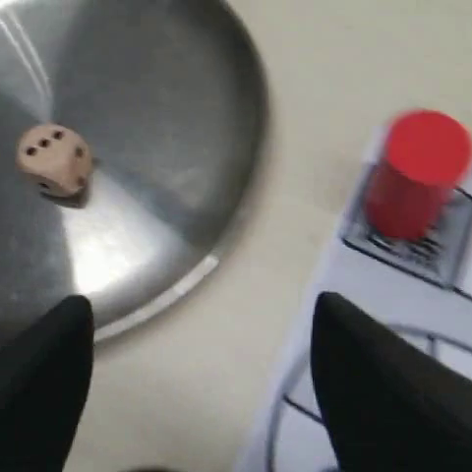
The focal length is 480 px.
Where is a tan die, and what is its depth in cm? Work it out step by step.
Pixel: (53, 154)
Edges: (28, 131), (84, 187)
Size in pixels = √((84 - 28)² + (187 - 131)²) = 79 px
True size ≈ 4.0 cm
Depth = focal length × true size / size in pixels = 480 × 4.0 / 79 = 24.3 cm
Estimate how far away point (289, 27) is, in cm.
30.3
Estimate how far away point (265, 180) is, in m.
0.26
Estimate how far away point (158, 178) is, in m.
0.27
